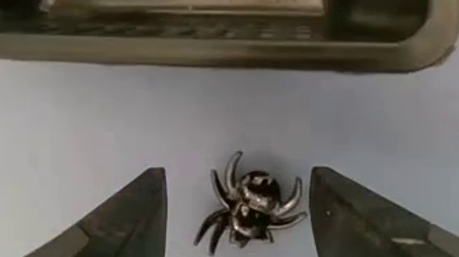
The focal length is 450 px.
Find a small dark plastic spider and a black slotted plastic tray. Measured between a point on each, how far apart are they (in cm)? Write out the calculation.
Small dark plastic spider: pixel (245, 206), depth ≈ 12.6 cm
Black slotted plastic tray: pixel (147, 42), depth ≈ 7.6 cm
Difference across the image ≈ 4.4 cm
Depth difference = 12.6 - 7.6 = 5.0 cm
Straight-line distance = sqrt(difference across the image^2 + depth difference^2) = sqrt(4.4^2 + 5.0^2) = 6.7 cm
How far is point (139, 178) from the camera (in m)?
0.10
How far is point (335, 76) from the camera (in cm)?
12.1
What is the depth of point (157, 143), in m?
0.14
